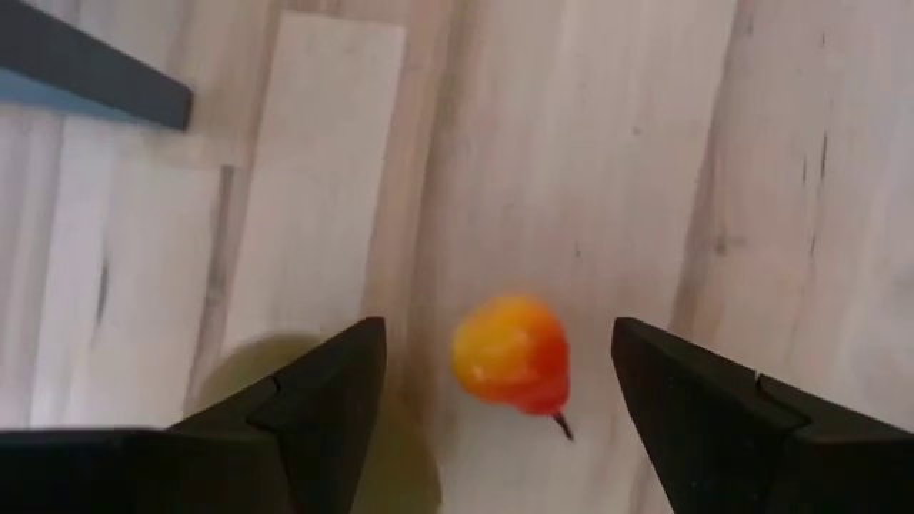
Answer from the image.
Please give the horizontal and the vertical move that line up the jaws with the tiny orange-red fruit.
Right 0.2 centimetres, down 0.4 centimetres
